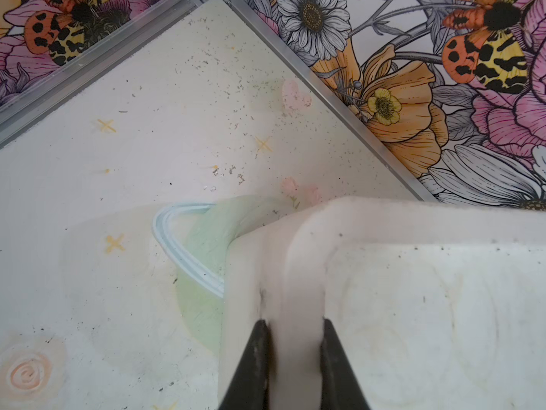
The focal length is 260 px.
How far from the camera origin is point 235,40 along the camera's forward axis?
1.289ft

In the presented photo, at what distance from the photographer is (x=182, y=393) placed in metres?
0.310

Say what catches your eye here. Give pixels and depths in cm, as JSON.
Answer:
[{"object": "white chest", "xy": [493, 326], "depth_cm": 12.8}]

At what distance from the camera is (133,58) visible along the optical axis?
357mm

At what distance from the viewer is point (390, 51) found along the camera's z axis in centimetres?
32.0

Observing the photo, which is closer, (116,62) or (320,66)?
(116,62)

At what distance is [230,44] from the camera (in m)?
0.390

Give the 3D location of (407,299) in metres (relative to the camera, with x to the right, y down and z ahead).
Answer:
(0.067, 0.044, 0.125)

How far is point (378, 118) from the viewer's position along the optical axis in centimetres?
41.1

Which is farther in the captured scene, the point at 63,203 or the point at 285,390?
the point at 63,203

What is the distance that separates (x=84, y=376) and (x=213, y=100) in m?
0.332

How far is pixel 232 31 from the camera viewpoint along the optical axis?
39.5 centimetres

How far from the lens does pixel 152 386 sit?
0.306 m

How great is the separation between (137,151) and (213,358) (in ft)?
0.829

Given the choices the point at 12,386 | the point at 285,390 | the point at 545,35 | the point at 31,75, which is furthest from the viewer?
the point at 31,75

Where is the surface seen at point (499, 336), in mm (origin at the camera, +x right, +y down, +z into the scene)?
(120, 65, 128)

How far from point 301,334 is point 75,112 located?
382mm

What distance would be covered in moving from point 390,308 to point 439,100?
1.025ft
